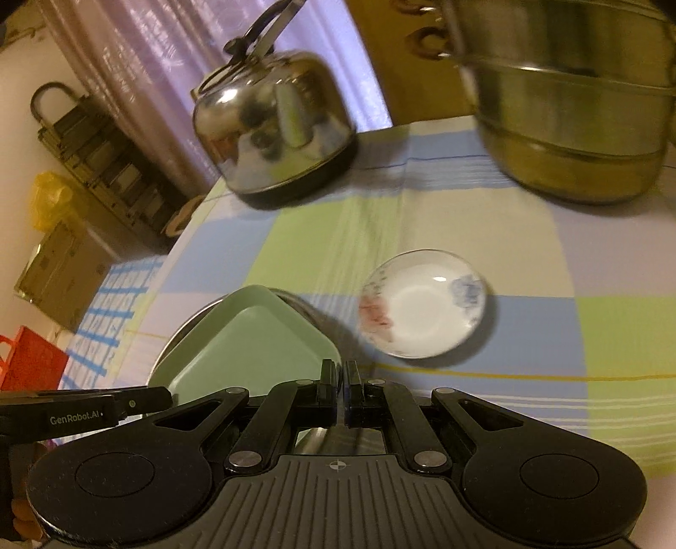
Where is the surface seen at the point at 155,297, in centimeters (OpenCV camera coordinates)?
(-27.5, 0.9, 42.6)

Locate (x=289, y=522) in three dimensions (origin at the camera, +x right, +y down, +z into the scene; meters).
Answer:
(-0.007, 0.037, 0.040)

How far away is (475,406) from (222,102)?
42.3cm

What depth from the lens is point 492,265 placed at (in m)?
0.255

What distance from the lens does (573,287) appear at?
20.9 cm

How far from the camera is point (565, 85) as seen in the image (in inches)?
6.42

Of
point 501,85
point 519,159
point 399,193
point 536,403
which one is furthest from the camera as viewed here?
point 399,193

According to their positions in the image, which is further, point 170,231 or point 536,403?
point 170,231

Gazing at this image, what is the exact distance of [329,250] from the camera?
0.349m

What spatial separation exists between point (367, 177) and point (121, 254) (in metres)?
1.832

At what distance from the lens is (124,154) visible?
1673 millimetres

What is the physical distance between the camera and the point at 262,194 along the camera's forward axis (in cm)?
42.3

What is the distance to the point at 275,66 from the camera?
1.003 ft

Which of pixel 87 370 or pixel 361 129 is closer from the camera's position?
pixel 361 129

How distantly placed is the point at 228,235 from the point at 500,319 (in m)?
0.382

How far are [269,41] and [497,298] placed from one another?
375 millimetres

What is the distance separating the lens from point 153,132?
155.7cm

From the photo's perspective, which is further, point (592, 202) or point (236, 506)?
point (592, 202)

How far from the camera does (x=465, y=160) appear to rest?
35.6 cm

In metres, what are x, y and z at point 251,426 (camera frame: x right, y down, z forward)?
(-0.021, 0.032, 0.069)

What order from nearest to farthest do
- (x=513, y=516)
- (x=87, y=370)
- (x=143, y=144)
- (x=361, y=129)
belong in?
(x=513, y=516)
(x=361, y=129)
(x=87, y=370)
(x=143, y=144)

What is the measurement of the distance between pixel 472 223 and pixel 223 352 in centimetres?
26.7

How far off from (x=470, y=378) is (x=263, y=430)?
18.2 cm
